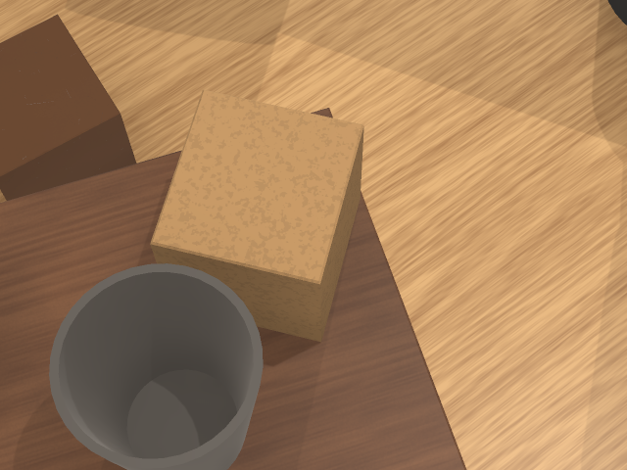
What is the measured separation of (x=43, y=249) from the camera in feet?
1.595

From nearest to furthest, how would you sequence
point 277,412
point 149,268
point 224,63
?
point 149,268
point 277,412
point 224,63

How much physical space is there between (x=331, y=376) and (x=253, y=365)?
0.084 metres

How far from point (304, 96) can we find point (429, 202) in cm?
8.3

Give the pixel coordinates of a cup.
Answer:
[158,369]

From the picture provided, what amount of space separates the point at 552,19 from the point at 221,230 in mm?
265

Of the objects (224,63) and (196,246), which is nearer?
(196,246)

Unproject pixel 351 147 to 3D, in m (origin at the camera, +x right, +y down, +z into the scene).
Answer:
(0.014, -0.032, 0.432)

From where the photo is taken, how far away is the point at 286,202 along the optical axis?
1.388 ft

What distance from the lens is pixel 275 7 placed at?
2.008ft

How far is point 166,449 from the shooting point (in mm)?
448

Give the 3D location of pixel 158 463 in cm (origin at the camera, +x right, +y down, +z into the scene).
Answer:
(-4.8, 7.1, 37.1)

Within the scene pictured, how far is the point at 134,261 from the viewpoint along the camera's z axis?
19.03 inches

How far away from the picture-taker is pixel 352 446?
1.482 feet

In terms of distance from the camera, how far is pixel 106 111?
1.705 ft

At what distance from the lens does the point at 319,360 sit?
0.466 meters

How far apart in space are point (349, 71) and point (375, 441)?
21.4 cm

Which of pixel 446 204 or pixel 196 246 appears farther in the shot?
pixel 446 204
